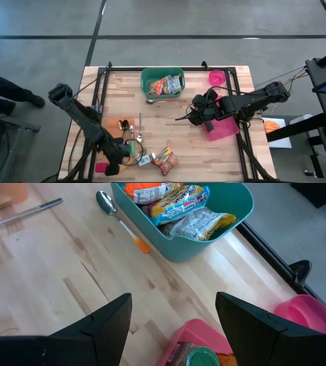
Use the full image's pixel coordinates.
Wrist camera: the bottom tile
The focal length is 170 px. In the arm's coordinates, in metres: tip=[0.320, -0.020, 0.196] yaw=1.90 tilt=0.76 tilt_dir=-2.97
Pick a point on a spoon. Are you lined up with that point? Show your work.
Spoon: pixel (108, 204)
Where the gripper would land if it went straight down: (151, 327)
Gap right in the image ~ -0.100 m
Gap up in the image ~ 0.246 m
Image right, in the arm's axes = (cos(yaw), sin(yaw)) = (cos(1.90), sin(1.90)) = (-0.323, 0.946)
Image up, in the arm's axes = (-sin(yaw), cos(yaw)) = (-0.946, -0.323)
Move = gap right * image right + gap up * image up = -0.100 * (-0.323, 0.946) + 0.246 * (-0.946, -0.323) = (-0.200, -0.174) m
Target = tip + move = (0.320, -0.020) + (-0.200, -0.174) = (0.120, -0.194) m
Length of the move = sqrt((-0.200)**2 + (-0.174)**2) = 0.265 m
Lined up (within 0.02 m)? 0.265 >= 0.02, so no
